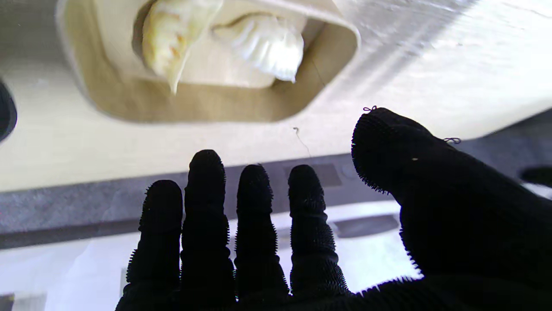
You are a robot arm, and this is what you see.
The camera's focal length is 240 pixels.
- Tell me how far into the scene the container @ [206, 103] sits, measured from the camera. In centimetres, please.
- 20.2 cm
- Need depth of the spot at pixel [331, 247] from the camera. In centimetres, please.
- 10.6 cm
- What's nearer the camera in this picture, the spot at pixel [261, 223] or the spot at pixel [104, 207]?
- the spot at pixel [261, 223]
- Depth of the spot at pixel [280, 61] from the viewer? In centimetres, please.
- 18.5 cm
